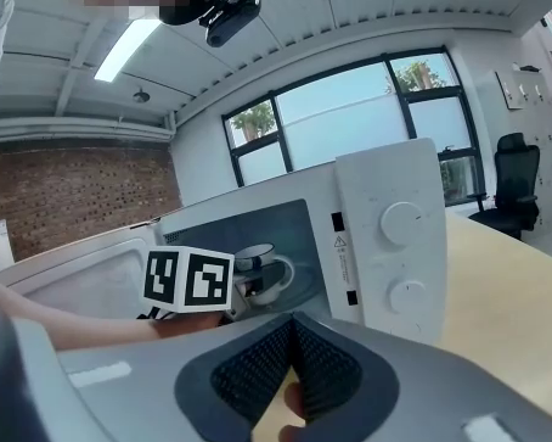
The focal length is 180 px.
Input: Nearer to camera: the point at column 347, row 91, or the point at column 213, row 127?
Output: the point at column 347, row 91
Input: Let me know the depth of the point at column 338, row 129. Use centimetres. Roughly is fine. Don't use digits.
Output: two hundred eighteen centimetres
Input: The point at column 264, row 143 and the point at column 354, row 268: which is further from the camera?
Output: the point at column 264, row 143
